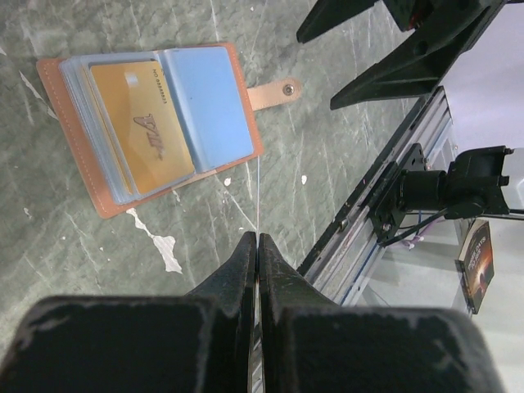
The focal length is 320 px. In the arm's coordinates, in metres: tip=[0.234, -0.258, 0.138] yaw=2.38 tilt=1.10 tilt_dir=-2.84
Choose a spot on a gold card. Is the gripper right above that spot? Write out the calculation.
Gold card: at (133, 90)
Spot straight below the gripper: (149, 226)
Offset right in the image ≈ -0.021 m
Offset up in the image ≈ 0.093 m
Image right, in the arm's axes = (cos(yaw), sin(yaw)) = (cos(2.38), sin(2.38)) = (-0.724, 0.690)
Image up, in the arm's axes = (-sin(yaw), cos(yaw)) = (-0.690, -0.724)
Move = offset right × image right + offset up × image up = -0.021 × (-0.724, 0.690) + 0.093 × (-0.690, -0.724) = (-0.049, -0.082) m
New position = tip + move = (0.234, -0.258) + (-0.049, -0.082) = (0.185, -0.340) m
Distance to move = √((-0.049)² + (-0.082)²) = 0.096 m
Lined up (within 0.02 m)? 0.096 ≥ 0.02, so no
